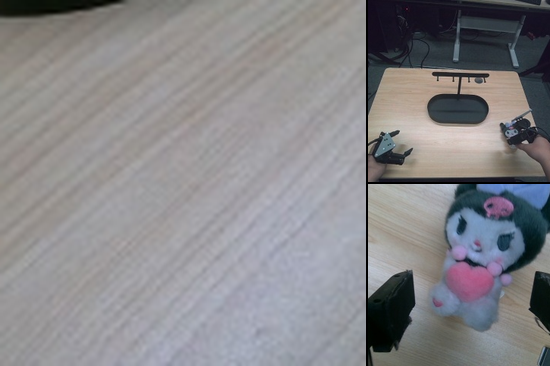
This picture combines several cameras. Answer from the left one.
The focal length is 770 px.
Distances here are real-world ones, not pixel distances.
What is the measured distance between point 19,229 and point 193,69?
6.9 cm

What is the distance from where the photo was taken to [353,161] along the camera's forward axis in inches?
7.23

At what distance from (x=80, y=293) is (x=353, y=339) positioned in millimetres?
57

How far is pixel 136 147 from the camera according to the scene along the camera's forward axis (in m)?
0.195

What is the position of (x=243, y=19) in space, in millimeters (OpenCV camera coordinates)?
(17, -47, 228)

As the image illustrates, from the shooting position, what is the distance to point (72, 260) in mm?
170

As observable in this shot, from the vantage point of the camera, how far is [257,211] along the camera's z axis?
17.5cm

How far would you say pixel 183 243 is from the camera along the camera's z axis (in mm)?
171

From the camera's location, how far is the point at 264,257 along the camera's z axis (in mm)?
166

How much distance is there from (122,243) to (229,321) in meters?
0.032

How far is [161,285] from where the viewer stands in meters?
0.163

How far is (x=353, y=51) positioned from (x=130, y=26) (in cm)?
6.6

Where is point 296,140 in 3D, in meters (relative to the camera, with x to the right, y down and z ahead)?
(0.027, -0.010, 0.190)

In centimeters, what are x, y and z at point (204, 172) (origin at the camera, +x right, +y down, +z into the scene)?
(0.5, -0.2, 18.6)

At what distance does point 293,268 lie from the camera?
163 mm

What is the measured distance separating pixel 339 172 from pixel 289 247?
2.5cm

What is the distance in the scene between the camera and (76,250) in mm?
173
